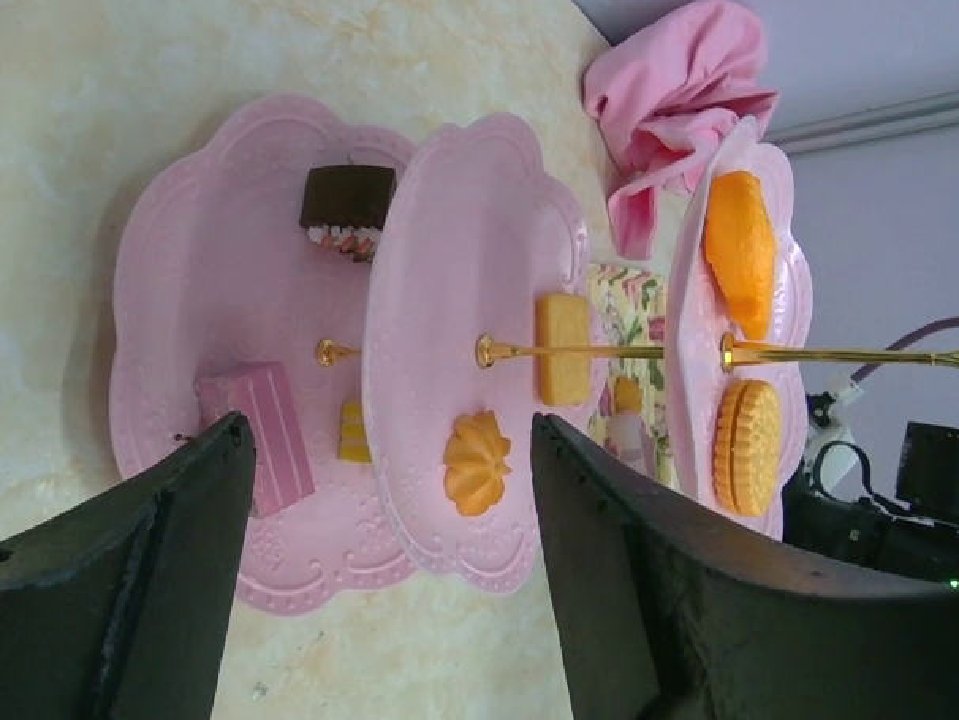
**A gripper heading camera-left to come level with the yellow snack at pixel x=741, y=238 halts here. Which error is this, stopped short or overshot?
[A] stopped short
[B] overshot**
B

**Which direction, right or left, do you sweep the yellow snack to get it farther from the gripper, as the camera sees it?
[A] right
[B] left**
A

